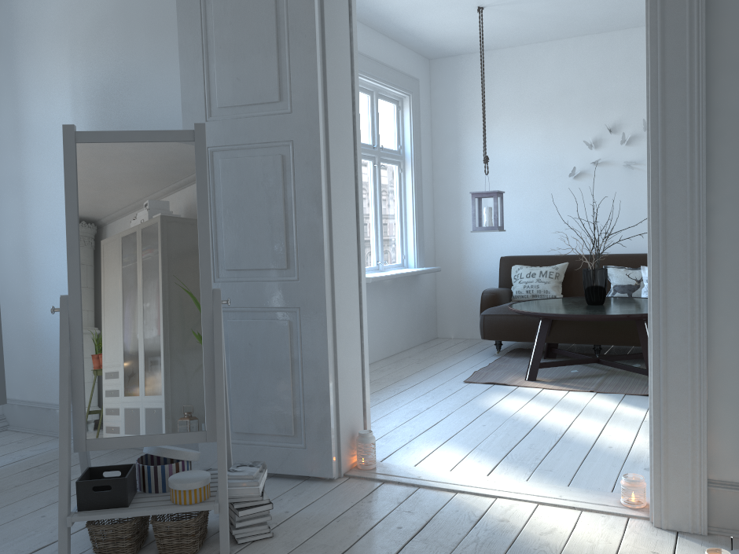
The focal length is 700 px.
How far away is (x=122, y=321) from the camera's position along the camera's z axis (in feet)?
8.05

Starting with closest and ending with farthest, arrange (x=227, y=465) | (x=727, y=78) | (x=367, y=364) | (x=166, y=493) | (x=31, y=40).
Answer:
1. (x=727, y=78)
2. (x=166, y=493)
3. (x=227, y=465)
4. (x=367, y=364)
5. (x=31, y=40)

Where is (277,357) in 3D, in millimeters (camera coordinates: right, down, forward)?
(-407, 354, 3076)

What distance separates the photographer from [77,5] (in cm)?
367

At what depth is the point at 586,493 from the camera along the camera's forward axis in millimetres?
2764

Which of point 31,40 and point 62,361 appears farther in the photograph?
point 31,40

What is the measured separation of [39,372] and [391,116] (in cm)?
377

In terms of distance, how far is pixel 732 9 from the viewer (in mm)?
2292

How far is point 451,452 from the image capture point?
3.40 metres

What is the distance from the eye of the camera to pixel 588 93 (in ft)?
20.7

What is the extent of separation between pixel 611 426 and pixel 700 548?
1467 mm

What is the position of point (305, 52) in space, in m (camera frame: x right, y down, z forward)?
(-0.27, -0.95, 2.94)

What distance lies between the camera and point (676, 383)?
2.40 metres

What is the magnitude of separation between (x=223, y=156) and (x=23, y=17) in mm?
1726

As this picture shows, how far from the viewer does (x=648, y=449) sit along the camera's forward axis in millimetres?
3327

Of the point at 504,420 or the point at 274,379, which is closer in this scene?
the point at 274,379

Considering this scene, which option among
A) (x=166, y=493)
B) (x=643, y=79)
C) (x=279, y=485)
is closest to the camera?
(x=166, y=493)

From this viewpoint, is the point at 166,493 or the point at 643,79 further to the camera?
the point at 643,79

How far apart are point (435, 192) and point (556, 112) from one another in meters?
1.39

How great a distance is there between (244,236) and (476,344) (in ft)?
13.0

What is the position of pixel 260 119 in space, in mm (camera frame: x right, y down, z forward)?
(-471, -684, 3025)

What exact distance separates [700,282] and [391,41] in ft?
14.8

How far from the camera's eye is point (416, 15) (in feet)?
18.3
